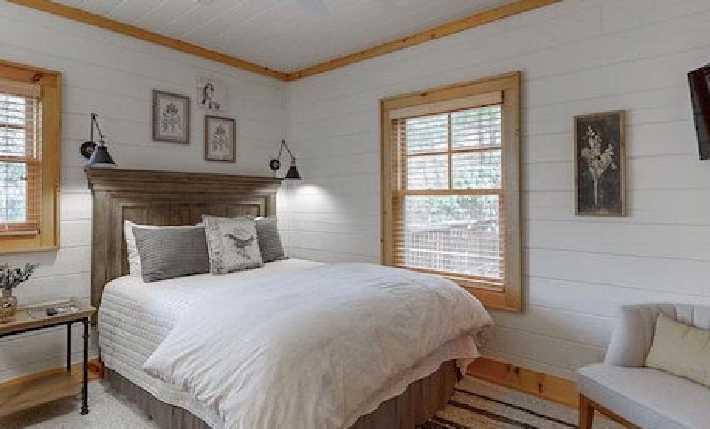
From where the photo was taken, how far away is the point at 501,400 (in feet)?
9.43

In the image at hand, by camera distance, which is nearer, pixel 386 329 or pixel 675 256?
pixel 386 329

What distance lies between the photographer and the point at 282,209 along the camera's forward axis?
14.7 ft

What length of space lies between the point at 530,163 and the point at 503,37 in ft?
3.06

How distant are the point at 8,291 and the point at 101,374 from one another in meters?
0.93

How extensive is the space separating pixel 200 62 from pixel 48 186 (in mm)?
1656

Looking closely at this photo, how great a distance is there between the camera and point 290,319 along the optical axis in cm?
182

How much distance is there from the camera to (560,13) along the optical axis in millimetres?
2852

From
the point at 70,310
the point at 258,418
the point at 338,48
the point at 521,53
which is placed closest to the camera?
the point at 258,418

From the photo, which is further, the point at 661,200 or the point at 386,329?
the point at 661,200

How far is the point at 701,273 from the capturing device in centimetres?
250

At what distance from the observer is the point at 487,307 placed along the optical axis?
3216 millimetres

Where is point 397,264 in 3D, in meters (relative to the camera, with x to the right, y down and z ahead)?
(0.34, 0.41, 3.68)

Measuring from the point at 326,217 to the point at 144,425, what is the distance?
7.69 feet

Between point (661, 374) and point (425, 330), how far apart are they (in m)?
1.08

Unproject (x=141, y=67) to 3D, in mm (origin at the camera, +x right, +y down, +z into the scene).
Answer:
(-1725, -1189, 3184)

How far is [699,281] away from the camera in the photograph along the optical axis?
8.22 ft

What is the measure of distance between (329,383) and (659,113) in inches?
93.6

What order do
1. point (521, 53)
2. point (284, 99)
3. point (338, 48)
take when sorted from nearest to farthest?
point (521, 53)
point (338, 48)
point (284, 99)

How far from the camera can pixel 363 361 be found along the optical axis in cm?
188

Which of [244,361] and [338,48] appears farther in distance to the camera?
[338,48]

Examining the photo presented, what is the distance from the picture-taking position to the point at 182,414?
2.08m

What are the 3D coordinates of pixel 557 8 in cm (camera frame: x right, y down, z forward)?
(132, -137, 286)
